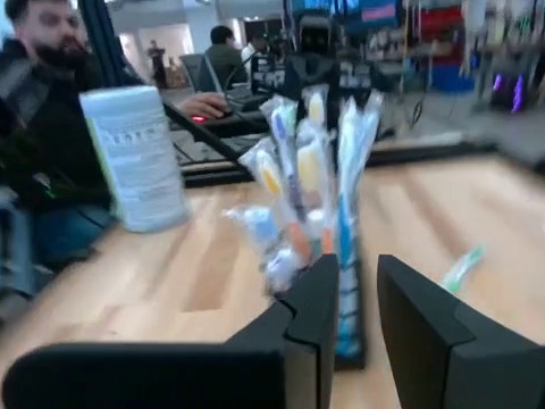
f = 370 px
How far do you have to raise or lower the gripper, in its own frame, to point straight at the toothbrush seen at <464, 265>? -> 153 mm down
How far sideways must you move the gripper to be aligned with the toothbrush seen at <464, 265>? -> 150 mm right
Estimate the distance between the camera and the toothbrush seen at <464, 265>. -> 417 mm
